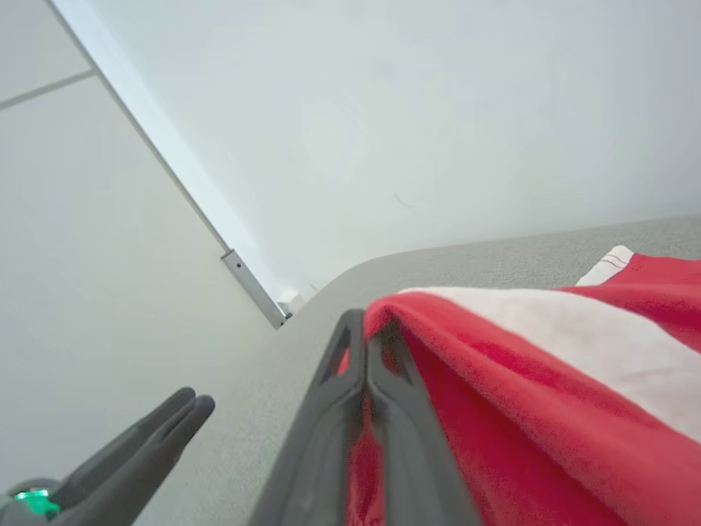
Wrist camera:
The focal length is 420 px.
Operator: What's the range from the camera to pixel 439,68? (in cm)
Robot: 54.6 centimetres.
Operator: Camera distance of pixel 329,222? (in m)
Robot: 0.905 metres.
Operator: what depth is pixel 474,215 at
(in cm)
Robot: 64.7 centimetres.
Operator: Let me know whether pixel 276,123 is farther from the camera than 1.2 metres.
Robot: No.
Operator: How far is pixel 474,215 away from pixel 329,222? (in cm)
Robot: 35.2 centimetres.
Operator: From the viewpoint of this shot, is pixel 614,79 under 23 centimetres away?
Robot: No.
